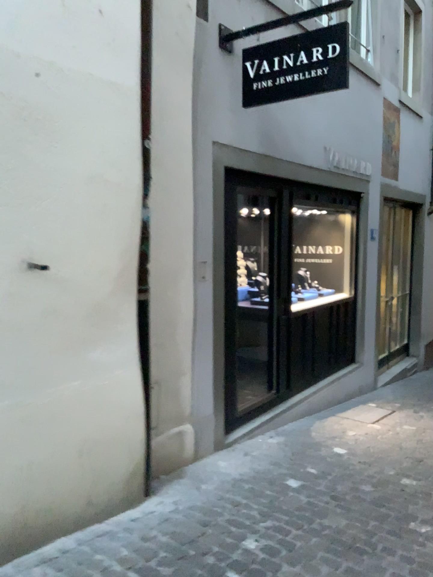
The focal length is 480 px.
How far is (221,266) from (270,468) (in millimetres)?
1468

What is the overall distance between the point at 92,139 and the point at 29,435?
1.32 m

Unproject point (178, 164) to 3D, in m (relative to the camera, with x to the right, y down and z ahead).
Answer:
(-0.24, -0.74, 3.05)

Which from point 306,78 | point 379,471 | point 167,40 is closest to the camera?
point 167,40

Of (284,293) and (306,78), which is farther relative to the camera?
(284,293)

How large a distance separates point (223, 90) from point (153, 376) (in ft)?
6.79

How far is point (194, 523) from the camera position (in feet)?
8.17

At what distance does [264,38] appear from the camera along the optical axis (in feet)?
10.7

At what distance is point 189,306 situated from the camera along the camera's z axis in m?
3.25

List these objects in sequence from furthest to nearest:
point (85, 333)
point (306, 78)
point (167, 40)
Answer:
point (306, 78), point (167, 40), point (85, 333)

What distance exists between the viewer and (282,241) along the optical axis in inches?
175

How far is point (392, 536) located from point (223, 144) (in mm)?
2691

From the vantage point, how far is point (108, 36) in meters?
2.22

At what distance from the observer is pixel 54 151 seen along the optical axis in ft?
6.62

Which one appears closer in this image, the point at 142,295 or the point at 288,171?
the point at 142,295

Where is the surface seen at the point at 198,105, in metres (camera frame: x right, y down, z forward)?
(-0.11, -1.18, 3.22)

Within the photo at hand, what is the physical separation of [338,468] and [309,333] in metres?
1.71

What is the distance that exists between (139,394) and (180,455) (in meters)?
0.88

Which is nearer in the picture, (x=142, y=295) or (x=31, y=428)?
(x=31, y=428)

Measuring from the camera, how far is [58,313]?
2.12 meters

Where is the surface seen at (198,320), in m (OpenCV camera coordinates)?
(-0.12, 0.27, 3.38)

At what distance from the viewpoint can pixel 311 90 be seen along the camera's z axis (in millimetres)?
3072

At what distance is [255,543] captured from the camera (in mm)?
2354
